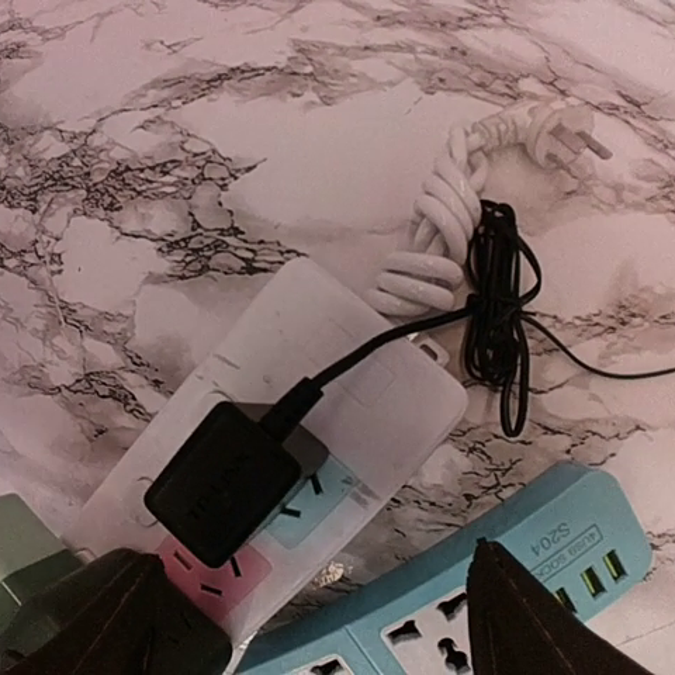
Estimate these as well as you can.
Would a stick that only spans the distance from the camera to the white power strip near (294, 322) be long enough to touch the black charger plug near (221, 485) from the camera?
yes

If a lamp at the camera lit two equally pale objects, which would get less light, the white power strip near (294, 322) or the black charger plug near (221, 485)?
the white power strip

